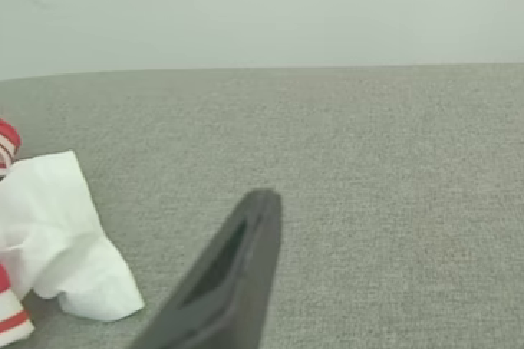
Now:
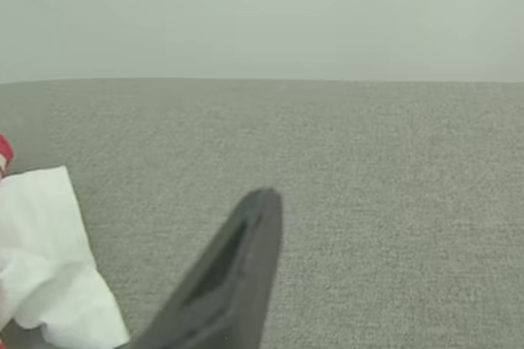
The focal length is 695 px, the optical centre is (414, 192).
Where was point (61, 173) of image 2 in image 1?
[68, 156]
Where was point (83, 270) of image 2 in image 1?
[98, 241]
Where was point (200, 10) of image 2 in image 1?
[193, 4]
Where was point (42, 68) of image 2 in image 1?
[39, 66]
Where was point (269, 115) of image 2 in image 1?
[266, 99]
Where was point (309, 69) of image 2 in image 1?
[302, 58]
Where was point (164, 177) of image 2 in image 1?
[168, 159]
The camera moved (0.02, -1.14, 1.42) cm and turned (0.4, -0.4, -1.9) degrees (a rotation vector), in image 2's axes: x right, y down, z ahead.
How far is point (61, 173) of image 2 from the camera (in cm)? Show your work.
Same point in image 1: (68, 156)
Lens distortion: small
Corrected for the turn = (68, 156) rotated by (-0.4, 0.4, 1.9) degrees = (75, 150)
Shift in y = 150 - 173 = -23 px
Pixels from centre = 150 - 192 = -42 px
Depth = (focal length * move down - pixels from centre * move ahead) / shift = (695 * (-1.14) - (-42) * 1.42) / (-23) = (-792.3 - (-59.64)) / (-23) = -732.66 / (-23) = 31.9 cm
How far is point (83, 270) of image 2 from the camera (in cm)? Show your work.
Same point in image 1: (98, 241)
Lens distortion: small
Corrected for the turn = (98, 241) rotated by (-0.4, 0.4, 1.9) degrees = (102, 235)
Shift in y = 235 - 270 = -35 px
Pixels from centre = 235 - 192 = 43 px
Depth = (focal length * move down - pixels from centre * move ahead) / shift = (695 * (-1.14) - 43 * 1.42) / (-35) = (-792.3 - 61.06) / (-35) = -853.36 / (-35) = 24.4 cm
